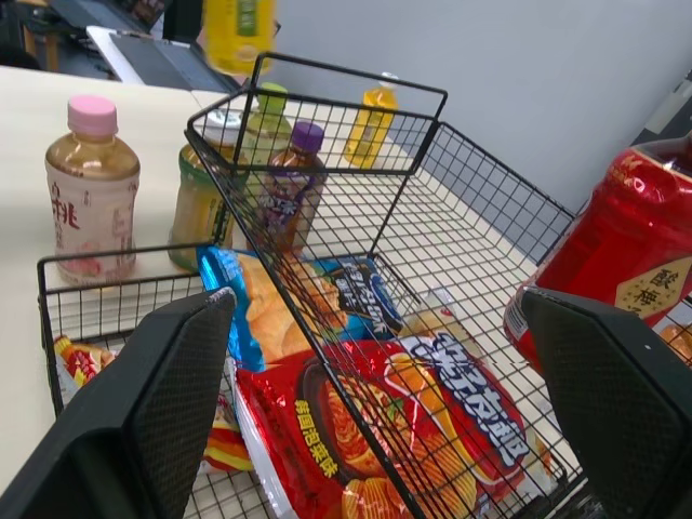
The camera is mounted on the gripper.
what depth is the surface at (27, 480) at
Somewhere near 5.0 cm.
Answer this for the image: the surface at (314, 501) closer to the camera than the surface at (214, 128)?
Yes.
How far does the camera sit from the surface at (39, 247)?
It's about 35.0 cm away.
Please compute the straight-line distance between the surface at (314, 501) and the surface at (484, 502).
approx 10.2 cm
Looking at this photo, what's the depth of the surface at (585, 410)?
The camera is 7.7 cm from the surface at (585, 410).
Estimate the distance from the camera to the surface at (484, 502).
Estimated at 24.4 cm.
